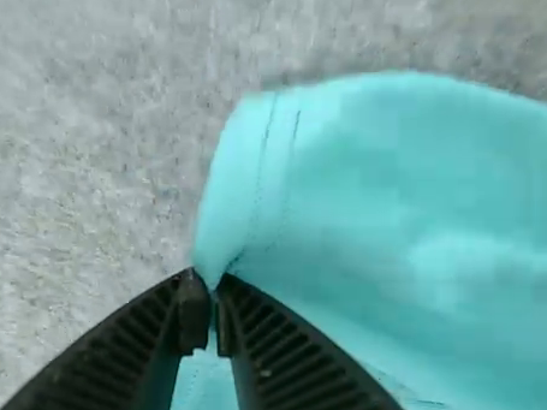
Depth ordering question: point <36, 253> in front of point <161, 46> relative to the camera?
(a) No (b) Yes

a

What is the Euclidean distance between point <218, 90> and point <52, 134>?
(a) 0.054 meters (b) 0.091 meters

a

Which has the larger depth value, point <218, 90> or point <223, 293>?
(a) point <223, 293> (b) point <218, 90>

b

